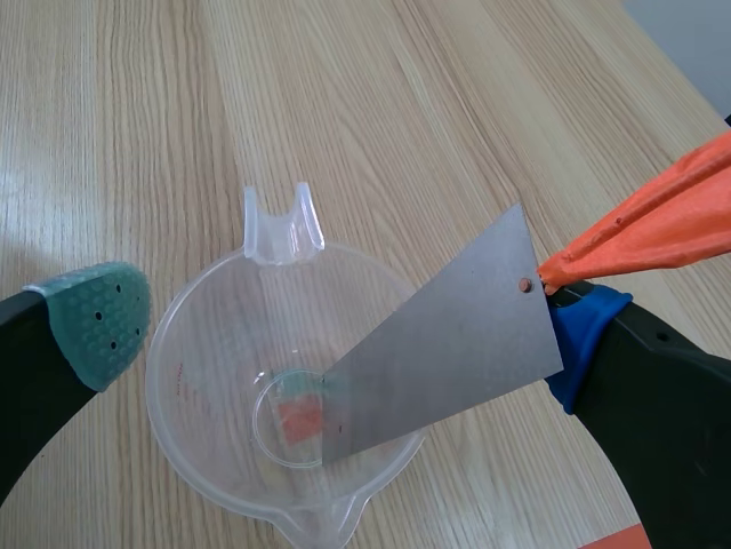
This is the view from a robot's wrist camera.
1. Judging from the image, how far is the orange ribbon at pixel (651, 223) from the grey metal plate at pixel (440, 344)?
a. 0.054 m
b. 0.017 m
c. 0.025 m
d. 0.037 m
a.
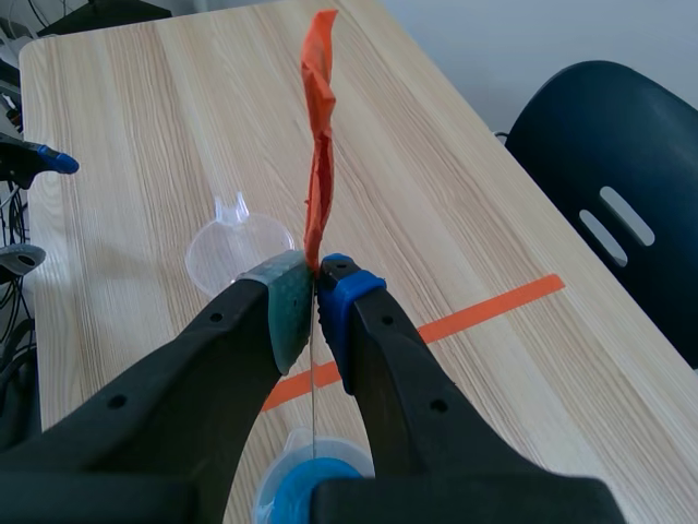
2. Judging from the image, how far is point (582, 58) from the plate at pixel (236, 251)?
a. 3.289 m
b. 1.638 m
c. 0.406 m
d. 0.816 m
d.
